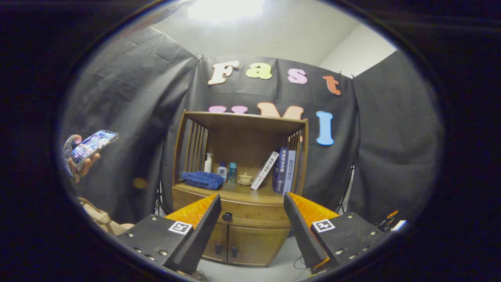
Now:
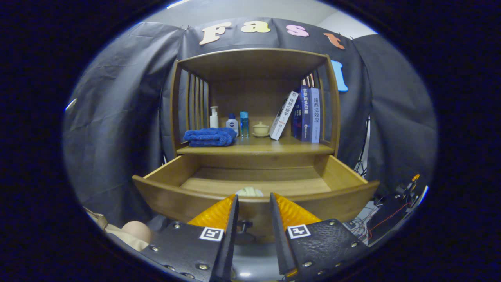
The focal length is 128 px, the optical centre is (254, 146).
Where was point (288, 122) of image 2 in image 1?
[268, 175]
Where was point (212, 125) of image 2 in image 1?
[206, 169]
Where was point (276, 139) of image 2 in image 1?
[255, 189]
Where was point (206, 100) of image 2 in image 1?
[204, 145]
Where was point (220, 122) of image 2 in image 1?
[213, 167]
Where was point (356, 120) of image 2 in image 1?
[337, 170]
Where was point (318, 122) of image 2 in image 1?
[290, 179]
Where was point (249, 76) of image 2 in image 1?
[243, 130]
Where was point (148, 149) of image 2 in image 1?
[148, 172]
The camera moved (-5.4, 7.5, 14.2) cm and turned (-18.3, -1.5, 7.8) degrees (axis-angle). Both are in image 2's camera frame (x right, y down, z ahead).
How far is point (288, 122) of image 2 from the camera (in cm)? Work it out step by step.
In image 1: (268, 175)
Lens distortion: too large to triangulate
Depth: about 69.1 cm
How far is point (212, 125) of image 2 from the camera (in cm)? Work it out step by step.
In image 1: (206, 169)
Lens distortion: too large to triangulate
Depth: about 63.1 cm
